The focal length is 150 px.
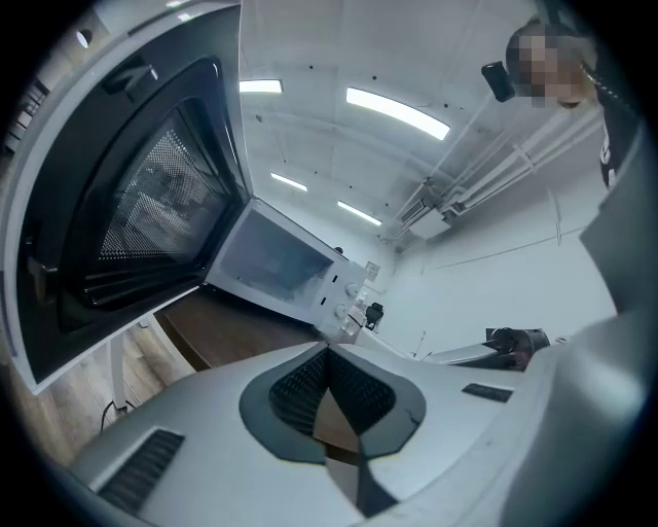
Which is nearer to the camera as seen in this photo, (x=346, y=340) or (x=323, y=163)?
(x=346, y=340)

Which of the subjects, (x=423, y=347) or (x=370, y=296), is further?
(x=370, y=296)

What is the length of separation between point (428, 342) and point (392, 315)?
1474mm

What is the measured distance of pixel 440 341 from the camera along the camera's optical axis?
1659 mm

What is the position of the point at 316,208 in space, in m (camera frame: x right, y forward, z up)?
(-0.405, 4.602, 1.719)

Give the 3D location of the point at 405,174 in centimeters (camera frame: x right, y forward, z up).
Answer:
(138.1, 241.9, 162.9)

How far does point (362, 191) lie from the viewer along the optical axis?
349.6 centimetres

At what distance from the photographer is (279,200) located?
4.575 meters

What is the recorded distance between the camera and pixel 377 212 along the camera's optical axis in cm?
393.8

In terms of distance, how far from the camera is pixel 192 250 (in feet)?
0.690

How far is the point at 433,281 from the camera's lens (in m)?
2.474

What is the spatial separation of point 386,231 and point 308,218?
2314mm

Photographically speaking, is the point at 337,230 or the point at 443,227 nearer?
the point at 443,227

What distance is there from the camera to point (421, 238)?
3627mm

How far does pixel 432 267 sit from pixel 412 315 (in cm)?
101.5

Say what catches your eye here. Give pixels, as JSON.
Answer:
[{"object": "open door", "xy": [134, 206]}]

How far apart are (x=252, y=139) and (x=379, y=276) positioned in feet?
16.840

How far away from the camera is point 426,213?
95.99 inches
